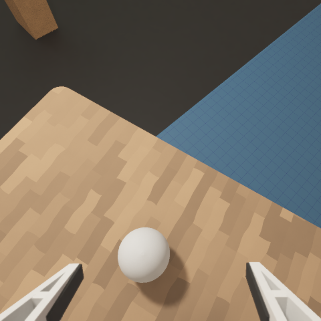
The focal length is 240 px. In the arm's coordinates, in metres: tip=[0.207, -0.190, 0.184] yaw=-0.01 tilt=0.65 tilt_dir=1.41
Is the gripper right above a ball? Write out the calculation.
Ball: at (143, 254)
Going straight down, the gripper lands at: (161, 264)
Error right in the picture ≈ -0.013 m
Error up in the picture ≈ 0.006 m
Picture right, in the arm's axes = (cos(yaw), sin(yaw)) = (cos(-0.01), sin(-0.01)) = (1.000, -0.010)
Picture up, in the arm's axes = (-sin(yaw), cos(yaw)) = (0.010, 1.000)
Move = error right × picture right + error up × picture up = -0.013 × (1.000, -0.010) + 0.006 × (0.010, 1.000) = (-0.013, 0.006) m
Target = tip + move = (0.207, -0.190) + (-0.013, 0.006) = (0.194, -0.184) m
Distance to move = √((-0.013)² + 0.006²) = 0.014 m
Lined up (within 0.02 m)? 0.014 < 0.02, so yes
